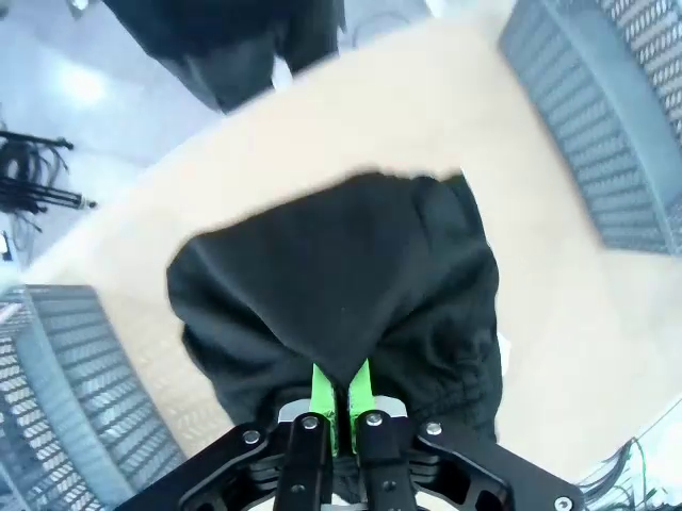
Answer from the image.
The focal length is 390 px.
**Relative to point [578, 66], how far back does point [125, 75] sit?
[a] 41.7 cm
[b] 101.9 cm
[c] 65.2 cm**
[b] 101.9 cm

**the depth at point [488, 87]?
[a] 76.9 cm
[b] 17.7 cm
[c] 36.9 cm**
[c] 36.9 cm

**What distance separates point [617, 465] from the camera?
[a] 50.8 cm
[b] 30.7 cm
[c] 84.1 cm**
[a] 50.8 cm

**How long would a straight line from point [578, 66] to point [510, 204] be?
[a] 16.2 cm
[b] 28.5 cm**
[a] 16.2 cm

**What depth does the camera see point [173, 460] at?
[a] 37.1 cm
[b] 19.2 cm**
[a] 37.1 cm

**Roughly how far is point [644, 180] from point [488, 87] in the actual scene?
[a] 19.4 cm
[b] 27.5 cm**
[a] 19.4 cm

**What's nearer the camera in this picture, point [644, 180] or point [510, 204]?
[a] point [510, 204]
[b] point [644, 180]**
[b] point [644, 180]

